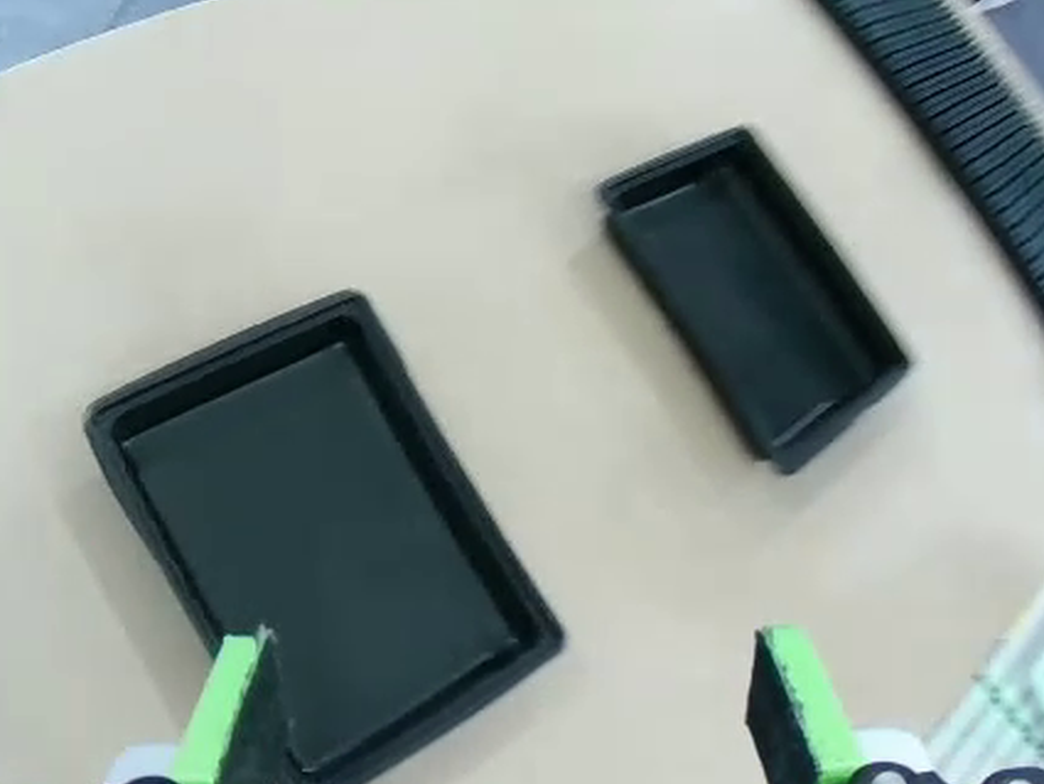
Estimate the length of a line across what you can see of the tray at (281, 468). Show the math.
Actual size: about 18.8 cm
Edge pixels: (217, 348), (436, 735)
Apparent size = sqrt((436 - 217)^2 + (735 - 348)^2) = 445 px
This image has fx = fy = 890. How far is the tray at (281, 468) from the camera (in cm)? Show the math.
Distance from the camera = focal length * actual size / apparent size = 890 * 18.8 / 445 = 37.6 cm
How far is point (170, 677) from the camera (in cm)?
33.8
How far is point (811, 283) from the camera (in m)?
0.540
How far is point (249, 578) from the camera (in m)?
0.363
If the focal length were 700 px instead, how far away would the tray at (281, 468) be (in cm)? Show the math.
Distance from the camera = focal length * actual size / apparent size = 700 * 18.8 / 445 = 29.6 cm
